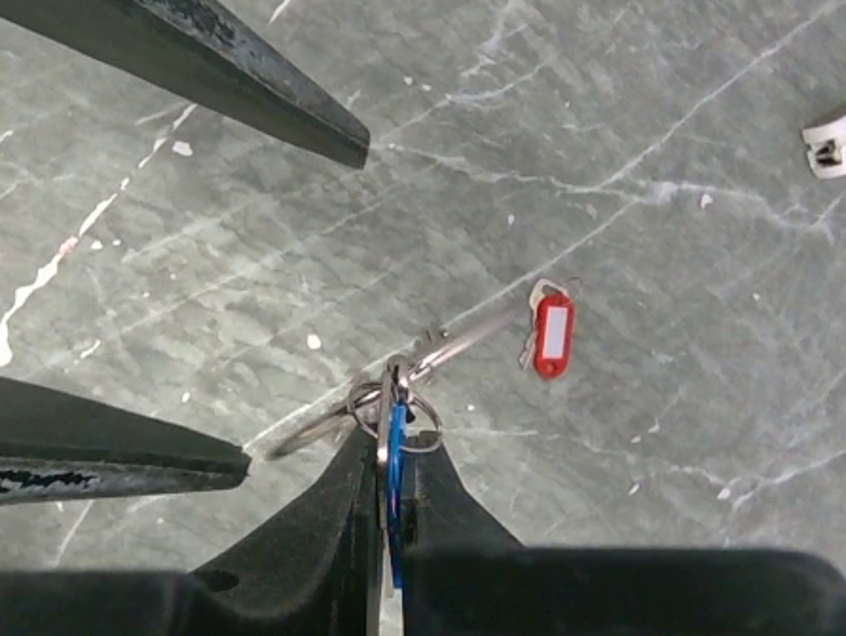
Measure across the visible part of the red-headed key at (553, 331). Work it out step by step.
Actual size ≈ 5.0 cm
Opposite edges: (550, 379), (557, 294)
Apparent size = sqrt((557 - 550)^2 + (379 - 294)^2) = 85 px
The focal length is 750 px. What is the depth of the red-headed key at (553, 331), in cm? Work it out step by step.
Distance from the camera = focal length * actual size / apparent size = 750 * 5.0 / 85 = 44.1 cm
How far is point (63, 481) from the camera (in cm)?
10.5
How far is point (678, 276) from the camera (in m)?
0.469
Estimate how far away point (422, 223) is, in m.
0.400
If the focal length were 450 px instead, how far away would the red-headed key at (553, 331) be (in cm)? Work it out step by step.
Distance from the camera = focal length * actual size / apparent size = 450 * 5.0 / 85 = 26.5 cm
